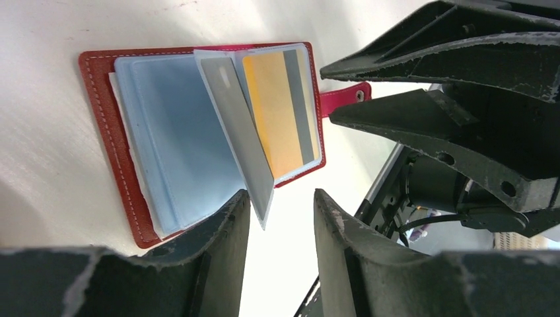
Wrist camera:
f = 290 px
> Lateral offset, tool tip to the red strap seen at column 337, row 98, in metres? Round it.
0.05 metres right
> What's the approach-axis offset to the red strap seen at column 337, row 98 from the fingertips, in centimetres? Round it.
11 centimetres
